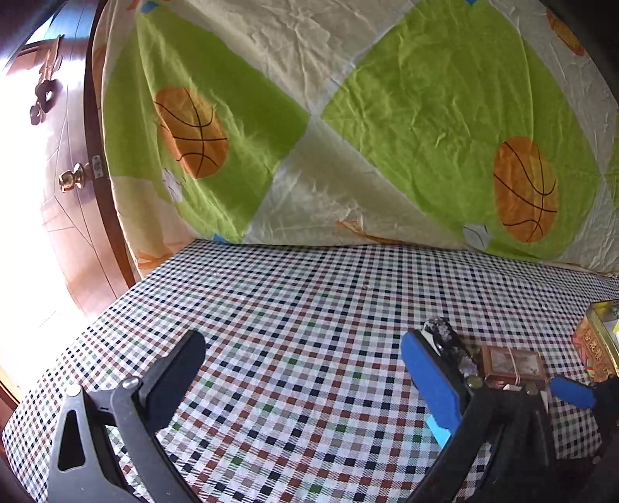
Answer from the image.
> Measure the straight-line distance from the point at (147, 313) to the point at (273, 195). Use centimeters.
Around 23.8 cm, point to point.
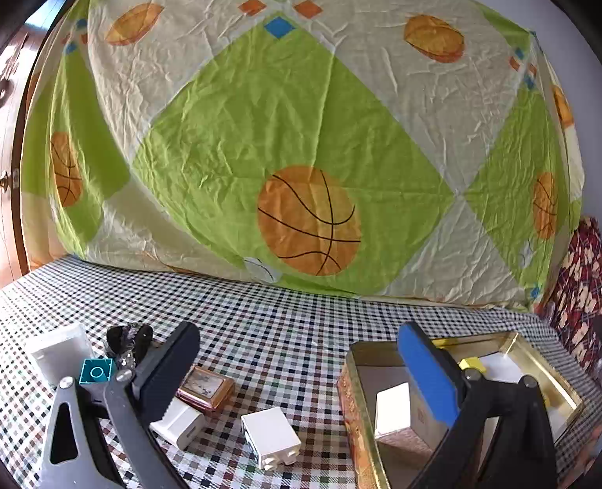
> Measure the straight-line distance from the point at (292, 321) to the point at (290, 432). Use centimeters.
Around 19.4 cm, point to point.
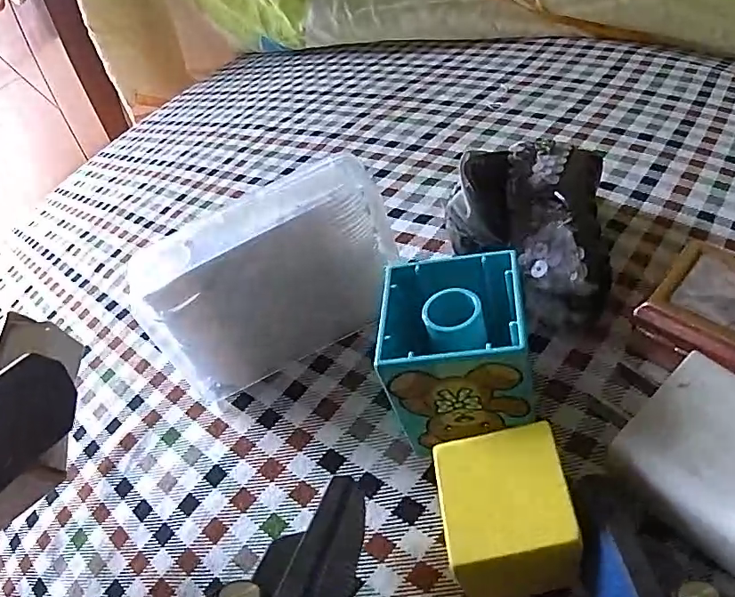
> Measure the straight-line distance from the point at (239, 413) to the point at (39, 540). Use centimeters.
Around 9.2 cm, point to point.
